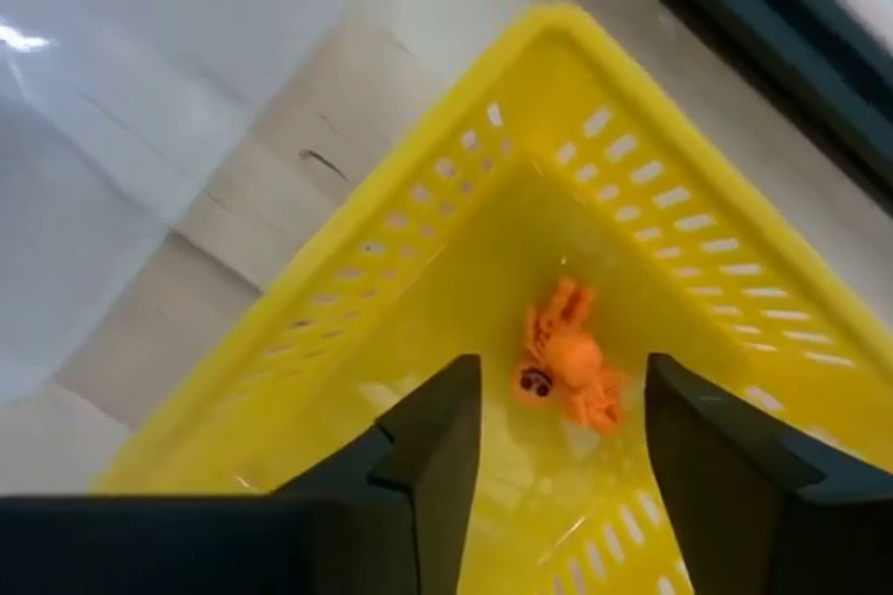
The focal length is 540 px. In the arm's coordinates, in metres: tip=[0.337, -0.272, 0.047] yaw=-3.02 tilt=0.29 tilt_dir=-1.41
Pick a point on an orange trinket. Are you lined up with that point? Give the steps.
Orange trinket: pixel (566, 366)
Going straight down, the gripper lands at: (566, 361)
Error right in the picture ~ 0.000 m
Error up in the picture ~ -0.001 m
Picture right, in the arm's axes = (cos(yaw), sin(yaw)) = (cos(-3.02), sin(-3.02)) = (-0.993, -0.121)
Picture up, in the arm's axes = (-sin(yaw), cos(yaw)) = (0.121, -0.993)
Move = error right * picture right + error up * picture up = 0.000 * (-0.993, -0.121) + (-0.001) * (0.121, -0.993) = (0.000, 0.001) m
Goal = tip + move = (0.337, -0.272) + (0.000, 0.001) = (0.337, -0.271) m
Distance to move = sqrt(0.000**2 + 0.001**2) = 0.001 m
Lined up (within 0.02 m)? 0.001 < 0.02, so yes
